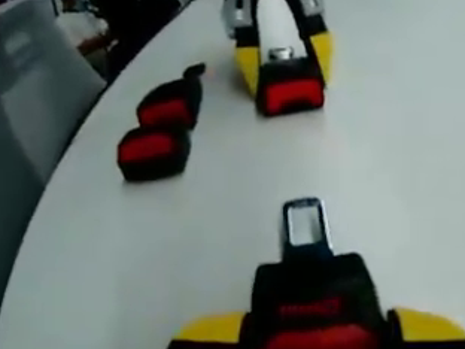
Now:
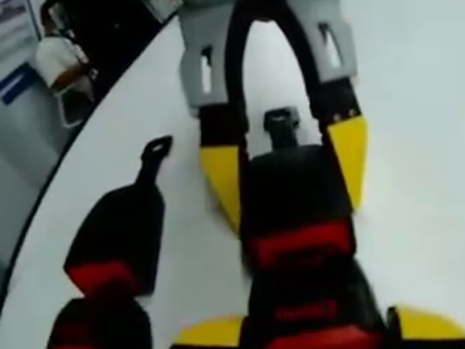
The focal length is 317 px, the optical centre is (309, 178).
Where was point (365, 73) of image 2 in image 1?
[349, 33]
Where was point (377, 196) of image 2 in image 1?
[344, 88]
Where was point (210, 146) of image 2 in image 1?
[244, 48]
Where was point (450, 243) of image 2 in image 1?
[386, 109]
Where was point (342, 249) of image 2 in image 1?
[316, 98]
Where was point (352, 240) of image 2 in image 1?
[323, 95]
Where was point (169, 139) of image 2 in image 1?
[204, 65]
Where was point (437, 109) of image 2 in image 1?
[395, 53]
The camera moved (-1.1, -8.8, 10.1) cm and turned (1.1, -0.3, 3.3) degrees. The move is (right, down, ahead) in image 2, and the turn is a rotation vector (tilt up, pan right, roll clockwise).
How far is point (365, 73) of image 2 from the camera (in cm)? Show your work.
Match in image 1: (349, 33)
Lens distortion: too large to triangulate
Depth ≈ 30.2 cm
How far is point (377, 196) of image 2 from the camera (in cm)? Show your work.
Match in image 1: (344, 88)
Lens distortion: small
Corrected for the turn = (344, 88) rotated by (-1.1, 0.3, -3.3) degrees = (340, 93)
Parallax in y = 93 - 196 = -103 px
Pixels from centre = 93 - 178 = -85 px
Depth = (focal length * move down - pixels from centre * move ahead) / parallax = (317 * (-8.8) - (-85) * 10.1) / (-103) = (-2789.6 - (-858.5)) / (-103) = -1931.1 / (-103) = 18.7 cm
